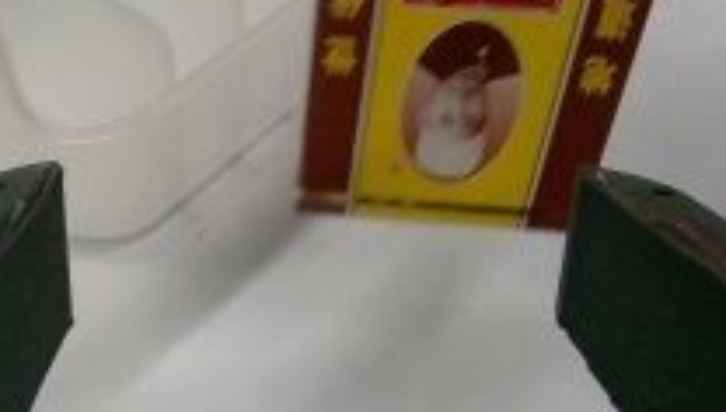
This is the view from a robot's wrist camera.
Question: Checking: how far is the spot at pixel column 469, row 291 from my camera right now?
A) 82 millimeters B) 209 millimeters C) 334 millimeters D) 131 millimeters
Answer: B) 209 millimeters

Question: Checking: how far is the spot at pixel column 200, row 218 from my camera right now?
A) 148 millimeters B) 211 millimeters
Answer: B) 211 millimeters

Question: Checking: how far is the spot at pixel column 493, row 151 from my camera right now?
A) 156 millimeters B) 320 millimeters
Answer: A) 156 millimeters

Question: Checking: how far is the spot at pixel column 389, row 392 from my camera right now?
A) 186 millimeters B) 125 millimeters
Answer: A) 186 millimeters

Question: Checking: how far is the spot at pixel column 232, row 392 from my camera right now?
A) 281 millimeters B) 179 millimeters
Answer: B) 179 millimeters

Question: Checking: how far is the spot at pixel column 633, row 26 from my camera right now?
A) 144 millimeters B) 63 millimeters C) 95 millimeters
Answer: A) 144 millimeters

